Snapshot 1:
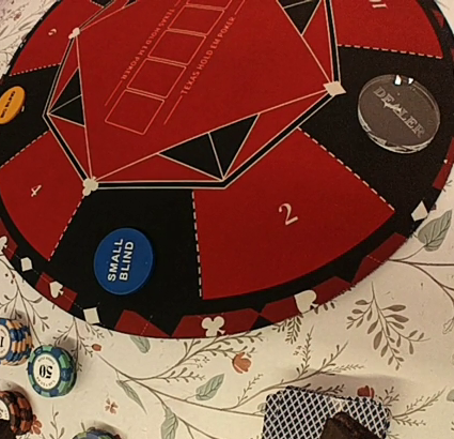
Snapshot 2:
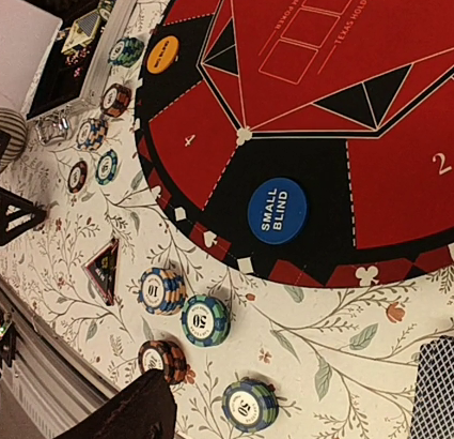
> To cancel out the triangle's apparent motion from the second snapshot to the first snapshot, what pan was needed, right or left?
left
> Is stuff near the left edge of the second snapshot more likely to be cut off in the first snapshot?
yes
